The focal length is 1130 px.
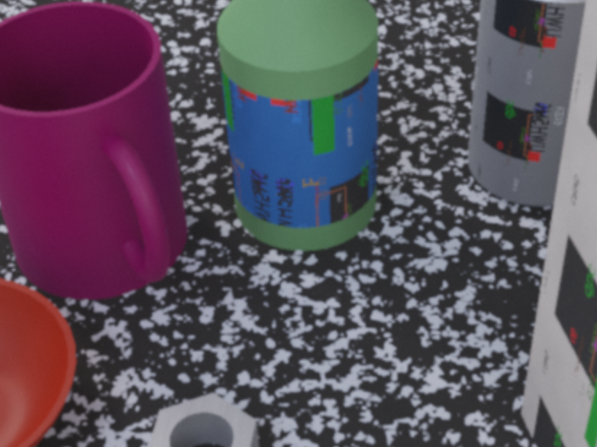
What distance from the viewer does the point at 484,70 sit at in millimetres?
517

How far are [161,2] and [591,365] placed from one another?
16.31 inches

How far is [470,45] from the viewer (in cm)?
65.2

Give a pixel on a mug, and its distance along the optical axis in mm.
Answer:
[80, 148], 458 mm

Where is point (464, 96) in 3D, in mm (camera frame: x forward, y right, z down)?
(618, 90, -69)

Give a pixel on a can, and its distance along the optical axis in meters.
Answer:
[529,55], 0.490 meters

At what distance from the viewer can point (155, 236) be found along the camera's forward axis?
1.494ft

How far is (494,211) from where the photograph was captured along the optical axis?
55.0cm

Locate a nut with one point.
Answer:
(197, 430)

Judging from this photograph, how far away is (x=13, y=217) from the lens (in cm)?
49.8

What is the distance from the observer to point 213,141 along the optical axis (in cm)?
59.8

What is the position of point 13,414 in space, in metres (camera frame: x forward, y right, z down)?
(0.467, -0.117, 0.079)

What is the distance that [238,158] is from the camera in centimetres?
51.7

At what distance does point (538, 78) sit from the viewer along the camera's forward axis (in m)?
0.496
